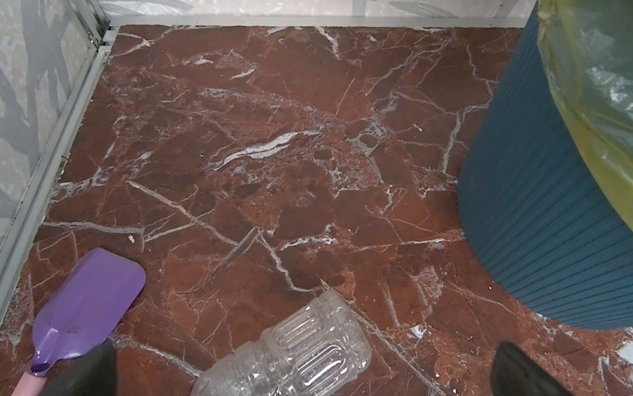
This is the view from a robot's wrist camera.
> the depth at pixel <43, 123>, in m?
0.465 meters
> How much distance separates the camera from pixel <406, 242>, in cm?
37.6 centimeters
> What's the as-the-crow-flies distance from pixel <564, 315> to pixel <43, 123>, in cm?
59.4 centimeters
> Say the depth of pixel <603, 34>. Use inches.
5.8 inches
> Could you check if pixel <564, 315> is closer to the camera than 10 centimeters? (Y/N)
N
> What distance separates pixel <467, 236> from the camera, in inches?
14.7 inches
